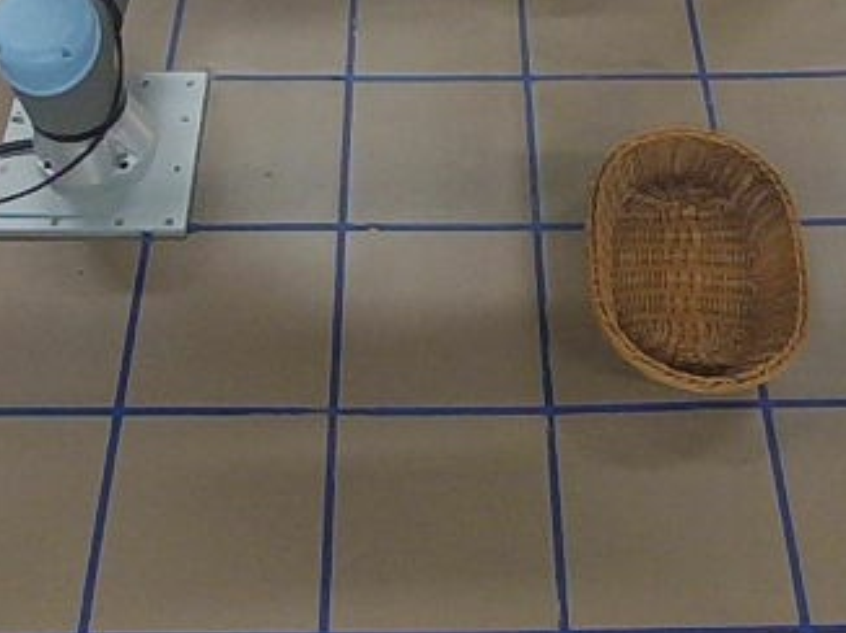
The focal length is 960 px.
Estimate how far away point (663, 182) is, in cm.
119.2
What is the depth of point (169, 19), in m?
1.355
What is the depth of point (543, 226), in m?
1.181
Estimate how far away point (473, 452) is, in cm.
103.7
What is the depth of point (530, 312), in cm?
112.2
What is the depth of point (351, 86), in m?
1.299
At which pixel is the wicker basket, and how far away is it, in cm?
(699, 255), 114.0 cm
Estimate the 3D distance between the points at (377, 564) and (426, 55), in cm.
68.8
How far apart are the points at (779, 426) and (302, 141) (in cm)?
67.8
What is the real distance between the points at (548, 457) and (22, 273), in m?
0.661
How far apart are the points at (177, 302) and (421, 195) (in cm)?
32.5
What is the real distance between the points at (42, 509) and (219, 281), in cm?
31.7
